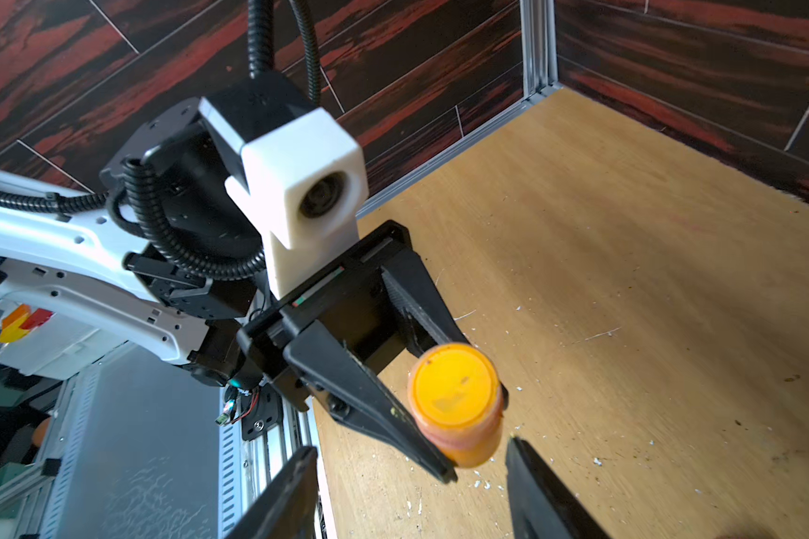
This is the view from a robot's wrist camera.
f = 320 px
The real-world width of the paint jar is close to 33 mm.
The estimated depth of the paint jar from the camera is 110 mm.
